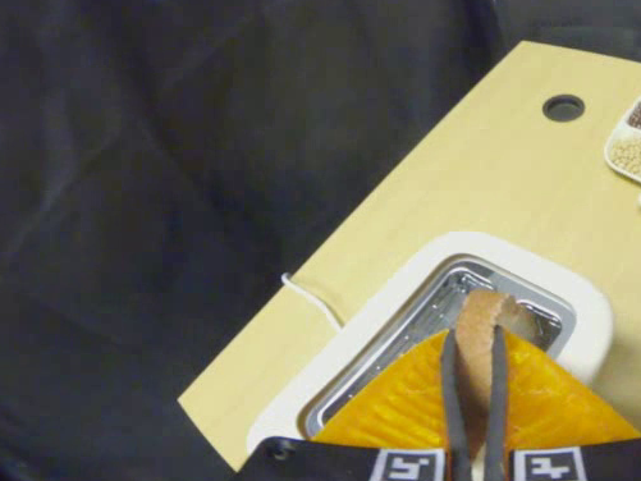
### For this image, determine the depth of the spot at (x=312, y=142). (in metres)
0.650 metres.

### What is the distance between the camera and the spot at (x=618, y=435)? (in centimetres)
7.2 centimetres.

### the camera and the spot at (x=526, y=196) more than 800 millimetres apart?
No.

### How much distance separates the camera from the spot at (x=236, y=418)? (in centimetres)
42.2 centimetres.

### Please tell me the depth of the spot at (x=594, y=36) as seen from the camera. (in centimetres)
51.0 centimetres.

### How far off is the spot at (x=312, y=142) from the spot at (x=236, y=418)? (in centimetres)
46.6 centimetres.

